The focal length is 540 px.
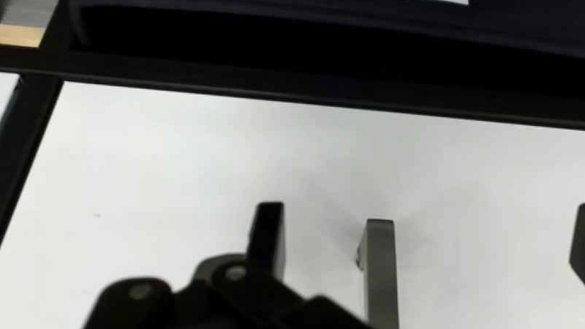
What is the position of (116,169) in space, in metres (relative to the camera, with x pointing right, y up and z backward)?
(-0.085, -0.002, -0.269)

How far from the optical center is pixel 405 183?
0.858 feet

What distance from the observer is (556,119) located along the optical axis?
0.901ft

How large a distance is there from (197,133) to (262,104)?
1.47 inches

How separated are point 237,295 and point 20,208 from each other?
0.625 feet

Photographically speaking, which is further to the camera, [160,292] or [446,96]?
[446,96]

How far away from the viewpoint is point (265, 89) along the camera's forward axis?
28.6cm

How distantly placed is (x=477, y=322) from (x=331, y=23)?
160 millimetres

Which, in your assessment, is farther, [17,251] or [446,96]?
[446,96]

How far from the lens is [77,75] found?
0.963 ft

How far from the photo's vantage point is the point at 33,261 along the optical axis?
0.248 meters

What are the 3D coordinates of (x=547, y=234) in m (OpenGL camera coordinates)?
(0.121, -0.033, -0.248)

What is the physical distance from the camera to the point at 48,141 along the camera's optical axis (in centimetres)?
27.7

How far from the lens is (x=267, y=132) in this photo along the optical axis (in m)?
0.277

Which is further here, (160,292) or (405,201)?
(405,201)

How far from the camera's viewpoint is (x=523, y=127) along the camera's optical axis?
0.276 m

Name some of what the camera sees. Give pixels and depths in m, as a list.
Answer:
- silver-grey handle (380,283): 0.206 m

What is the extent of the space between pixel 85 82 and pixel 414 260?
196 mm
